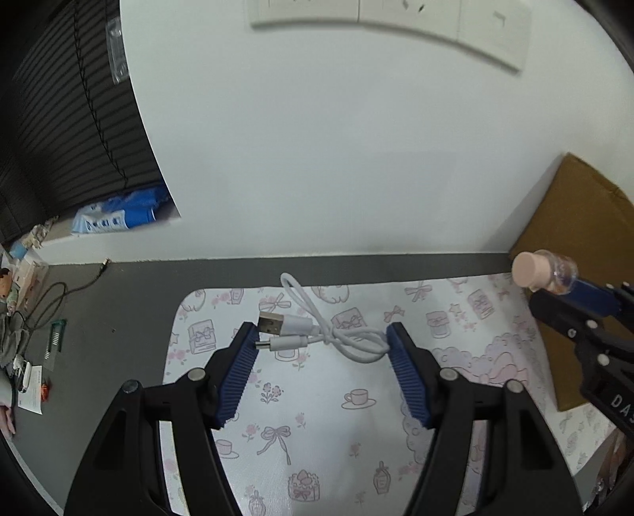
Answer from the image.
**In this image, which is closer: pixel (414, 214) or the white wall at (336, 159)? Answer in a sentence.**
The nearer to the camera, of pixel (414, 214) and the white wall at (336, 159), is the white wall at (336, 159).

**Which has the lower depth value, pixel (255, 316) or the patterned mat at (317, 401)? Answer in a sentence.**
Weighing pixel (255, 316) against the patterned mat at (317, 401) for camera distance, the nearer is the patterned mat at (317, 401).

**Compute the norm of the vector from the patterned mat at (317, 401) to the white wall at (336, 159). Roughly is fine. Answer in a sentence.**
Going straight from the patterned mat at (317, 401) to the white wall at (336, 159) covers 243 millimeters.

**Tell me the distance from the viewpoint to pixel (386, 145). Roughly is fine. Answer in a sentence.**
Relative to the camera, pixel (386, 145) sits at a depth of 209 millimeters.

**Tell me the distance between pixel (331, 402) and pixel (330, 274). Roughly is fine. Answer in a sentence.**
Taking depth into account, pixel (331, 402) and pixel (330, 274) are 162 millimeters apart.

**Estimate the distance from the camera to pixel (256, 297). Roughly is fine. Answer in a sentence.**
Looking through the camera, pixel (256, 297) is about 297 millimeters away.

**Which of pixel (330, 274) and pixel (331, 402) is the camera farther from? Answer in a sentence.**
Looking at pixel (330, 274) and pixel (331, 402), the one further back is pixel (330, 274).

